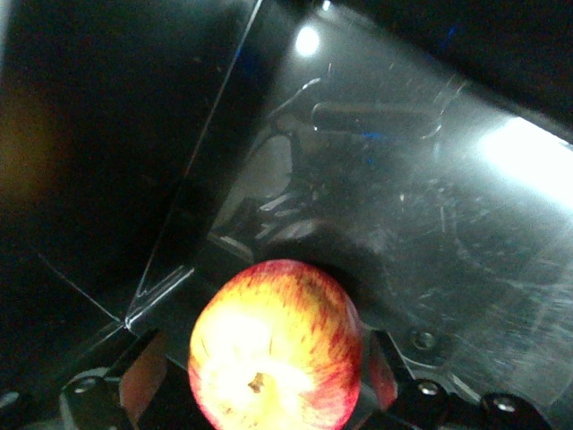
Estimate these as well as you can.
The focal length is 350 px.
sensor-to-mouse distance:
not in view
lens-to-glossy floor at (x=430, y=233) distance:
15.9cm
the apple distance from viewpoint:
12.1cm
